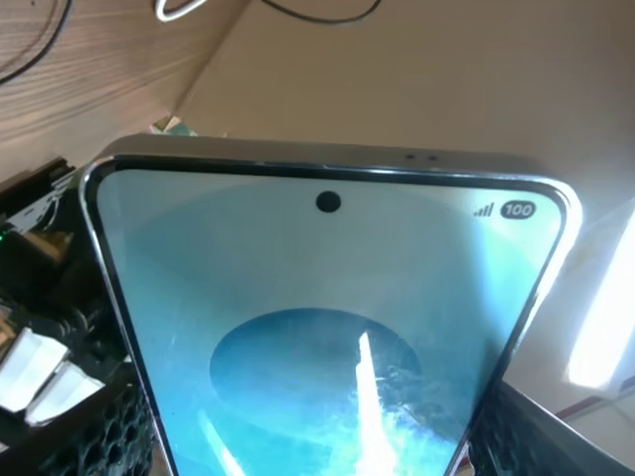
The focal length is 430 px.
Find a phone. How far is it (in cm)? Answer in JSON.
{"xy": [330, 288], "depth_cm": 6.9}
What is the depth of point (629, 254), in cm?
203.1
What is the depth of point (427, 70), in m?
0.764
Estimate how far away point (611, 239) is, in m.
2.542
